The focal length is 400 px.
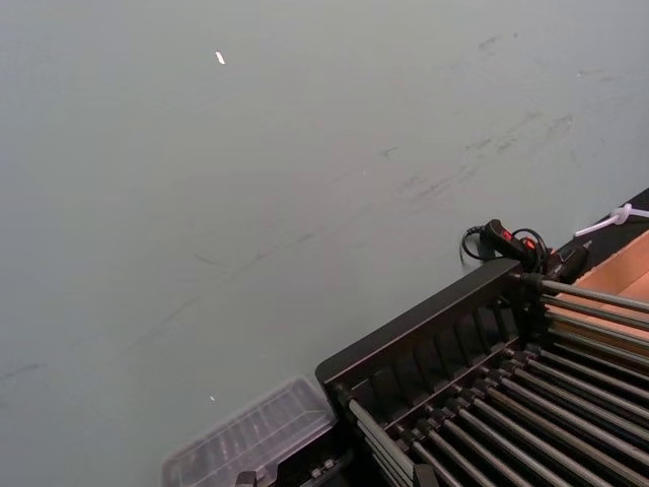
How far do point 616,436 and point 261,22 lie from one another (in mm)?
438

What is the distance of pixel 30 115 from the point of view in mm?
323

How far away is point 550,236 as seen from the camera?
56.2 cm

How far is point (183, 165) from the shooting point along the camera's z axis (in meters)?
0.368

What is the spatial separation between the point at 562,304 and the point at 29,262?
0.476 metres

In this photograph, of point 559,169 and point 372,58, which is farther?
point 559,169

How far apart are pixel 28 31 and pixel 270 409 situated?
0.399m

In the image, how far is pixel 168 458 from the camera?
410 mm

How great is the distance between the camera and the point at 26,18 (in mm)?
309

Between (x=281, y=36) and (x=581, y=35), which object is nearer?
(x=281, y=36)

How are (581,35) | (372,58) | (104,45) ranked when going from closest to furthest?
(104,45)
(372,58)
(581,35)

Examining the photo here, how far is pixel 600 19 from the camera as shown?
0.519 m

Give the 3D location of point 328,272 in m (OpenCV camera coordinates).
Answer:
(0.000, 0.031, 0.439)

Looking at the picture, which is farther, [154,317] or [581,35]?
[581,35]

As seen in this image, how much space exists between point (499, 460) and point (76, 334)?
377mm

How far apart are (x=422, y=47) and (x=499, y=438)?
1.272ft

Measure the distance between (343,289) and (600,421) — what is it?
10.01 inches

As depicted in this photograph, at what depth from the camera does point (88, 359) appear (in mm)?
375

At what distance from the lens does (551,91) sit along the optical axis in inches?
20.30

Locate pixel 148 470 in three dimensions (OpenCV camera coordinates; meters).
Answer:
(-0.186, 0.235, 0.413)

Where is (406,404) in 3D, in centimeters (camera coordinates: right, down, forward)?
(7.5, 15.5, 38.8)

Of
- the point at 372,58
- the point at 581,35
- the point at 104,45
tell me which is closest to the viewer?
the point at 104,45

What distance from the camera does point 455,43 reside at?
0.448 meters
